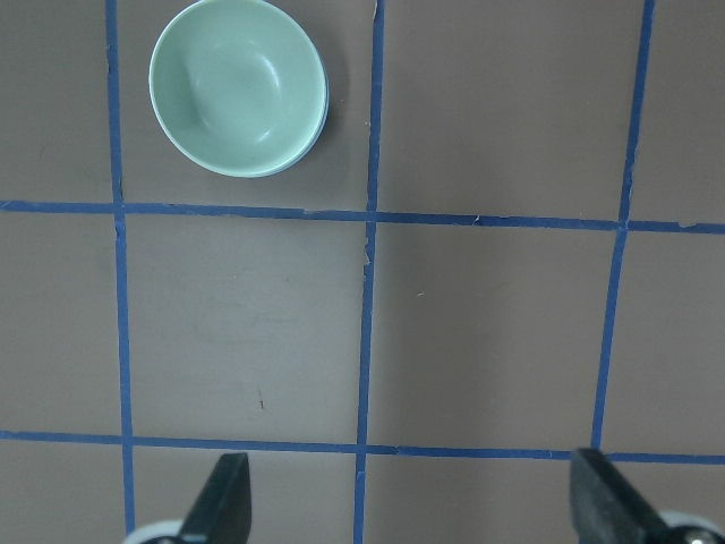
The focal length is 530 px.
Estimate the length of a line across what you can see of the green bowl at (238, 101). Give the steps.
Real size ≈ 14.1 cm
Opposite edges: (148, 88), (327, 88)
Size in the image = 327 - 148 = 179 px
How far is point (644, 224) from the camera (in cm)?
50.3
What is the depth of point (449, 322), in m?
0.519
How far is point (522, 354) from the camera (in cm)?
52.5
